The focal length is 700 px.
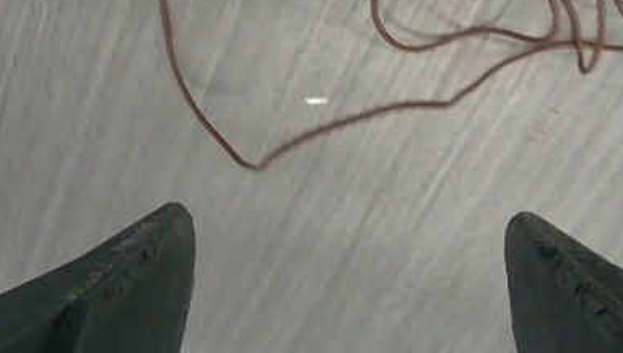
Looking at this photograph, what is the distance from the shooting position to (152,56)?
21.3cm

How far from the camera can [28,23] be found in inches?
8.19

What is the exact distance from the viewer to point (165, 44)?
0.694ft

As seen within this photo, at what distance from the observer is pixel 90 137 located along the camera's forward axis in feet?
0.75

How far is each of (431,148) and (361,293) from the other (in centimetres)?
6.7

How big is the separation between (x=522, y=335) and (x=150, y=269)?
0.07 m

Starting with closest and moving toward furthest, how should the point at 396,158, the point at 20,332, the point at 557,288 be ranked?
the point at 20,332, the point at 557,288, the point at 396,158

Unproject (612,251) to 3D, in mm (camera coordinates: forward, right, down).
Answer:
(256, 112, 28)

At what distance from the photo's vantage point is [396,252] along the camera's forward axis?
0.26 m

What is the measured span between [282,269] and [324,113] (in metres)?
0.07

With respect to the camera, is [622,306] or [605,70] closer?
[622,306]

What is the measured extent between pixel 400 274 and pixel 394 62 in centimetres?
8.5

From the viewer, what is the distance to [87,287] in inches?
3.98

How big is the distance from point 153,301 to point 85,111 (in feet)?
0.39

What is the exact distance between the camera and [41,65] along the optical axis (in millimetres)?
215

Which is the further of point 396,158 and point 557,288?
point 396,158

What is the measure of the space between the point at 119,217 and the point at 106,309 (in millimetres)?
152

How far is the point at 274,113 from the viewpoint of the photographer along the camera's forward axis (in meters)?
0.22

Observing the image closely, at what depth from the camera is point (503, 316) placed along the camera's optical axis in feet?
0.90

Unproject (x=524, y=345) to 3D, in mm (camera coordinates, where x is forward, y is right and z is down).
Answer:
(129, 39, 31)

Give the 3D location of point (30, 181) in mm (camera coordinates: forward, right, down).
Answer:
(238, -92, 1)

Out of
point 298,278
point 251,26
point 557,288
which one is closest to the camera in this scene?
point 557,288

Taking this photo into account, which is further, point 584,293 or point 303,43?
point 303,43
